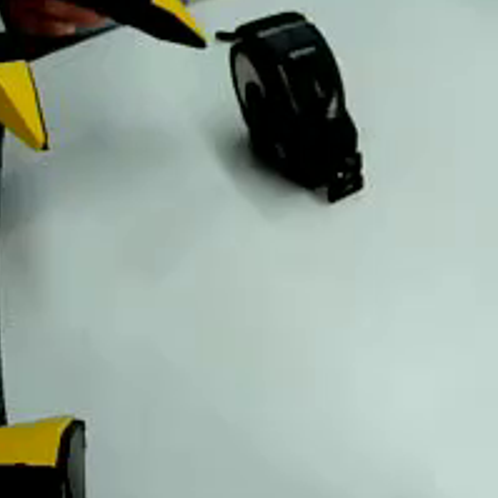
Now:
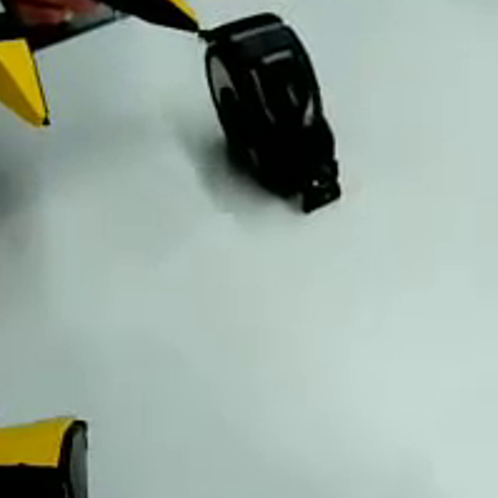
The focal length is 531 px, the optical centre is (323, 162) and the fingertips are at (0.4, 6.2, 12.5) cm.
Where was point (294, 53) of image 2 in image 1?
[318, 49]
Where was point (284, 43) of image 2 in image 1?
[308, 40]
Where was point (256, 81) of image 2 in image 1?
[283, 75]
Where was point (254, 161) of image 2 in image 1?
[279, 154]
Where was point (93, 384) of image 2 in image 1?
[101, 384]
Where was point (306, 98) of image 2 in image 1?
[331, 92]
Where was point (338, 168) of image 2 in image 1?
[361, 160]
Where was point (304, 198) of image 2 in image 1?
[328, 190]
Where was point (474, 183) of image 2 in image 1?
[488, 177]
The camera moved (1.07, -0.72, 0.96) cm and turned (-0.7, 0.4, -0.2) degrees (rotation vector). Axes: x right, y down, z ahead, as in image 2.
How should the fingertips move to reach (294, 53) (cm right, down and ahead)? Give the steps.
Same point in image 1: (318, 49)
Lens distortion: small
Without the rotation = (318, 49) rotated by (0.7, -0.4, 0.2) degrees = (315, 42)
Disparity in x = 315 − 294 = 21 px
Pixels from centre = 315 − 323 = -8 px
Depth = (focal length × move right − pixels from centre × move ahead) ÷ disparity = (531 × 1.07 − (-8) × 0.96) ÷ 21 = (568.17 − (-7.68)) ÷ 21 = 575.85 ÷ 21 = 27.4 cm
Right of the camera = (x − centre x) × depth ÷ focal length = (294 − 323) × 27.4 ÷ 531 = -1.5 cm
Down from the camera = (y − centre y) × depth ÷ focal length = (53 − 162) × 27.4 ÷ 531 = -5.6 cm
From the fingertips = (right, down, depth) − fingertips = (-1.5, -5.6, 27.4) − (0.4, 6.2, 12.5) = (-1.9, -11.8, 14.9) cm
Between the fingers? no
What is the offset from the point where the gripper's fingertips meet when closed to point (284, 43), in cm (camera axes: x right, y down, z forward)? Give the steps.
Same point in image 1: (308, 40)
Lens distortion: small
Without the rotation = (308, 40) rotated by (0.7, -0.4, 0.2) degrees = (305, 33)
Disparity in x = 305 − 284 = 21 px
Pixels from centre = 305 − 323 = -18 px
Depth = (focal length × move right − pixels from centre × move ahead) ÷ disparity = (531 × 1.07 − (-18) × 0.96) ÷ 21 = (568.17 − (-17.28)) ÷ 21 = 585.45 ÷ 21 = 27.9 cm
Right of the camera ≈ -2.1 cm
Down from the camera ≈ -6.4 cm
From the fingertips = (right, down, depth) − fingertips = (-2.1, -6.4, 27.9) − (0.4, 6.2, 12.5) = (-2.5, -12.6, 15.4) cm
Between the fingers? no
